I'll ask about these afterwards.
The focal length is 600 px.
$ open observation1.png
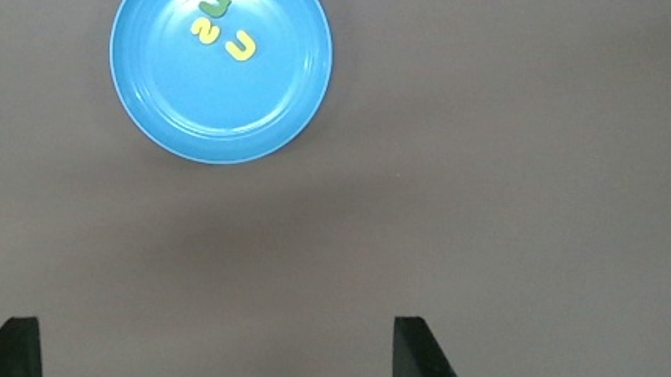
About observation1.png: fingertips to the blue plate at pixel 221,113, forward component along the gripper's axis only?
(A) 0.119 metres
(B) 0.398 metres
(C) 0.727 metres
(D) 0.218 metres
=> B
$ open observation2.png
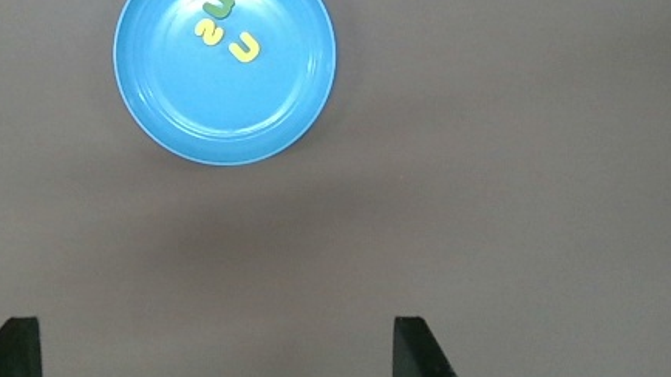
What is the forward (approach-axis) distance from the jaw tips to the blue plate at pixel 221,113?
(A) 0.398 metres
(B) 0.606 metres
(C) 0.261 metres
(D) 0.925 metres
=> A
